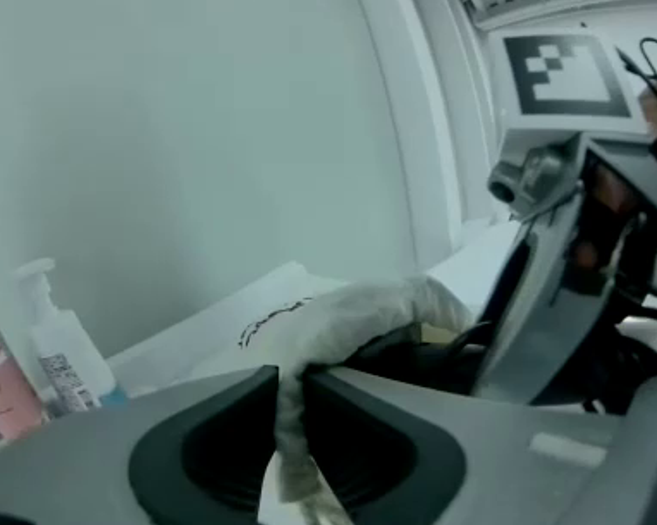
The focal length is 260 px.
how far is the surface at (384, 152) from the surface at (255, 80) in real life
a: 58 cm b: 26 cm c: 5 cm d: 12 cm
a: 58 cm
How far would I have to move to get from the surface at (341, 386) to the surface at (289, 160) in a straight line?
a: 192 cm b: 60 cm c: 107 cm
b: 60 cm
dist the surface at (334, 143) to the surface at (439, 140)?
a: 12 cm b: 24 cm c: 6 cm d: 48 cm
d: 48 cm
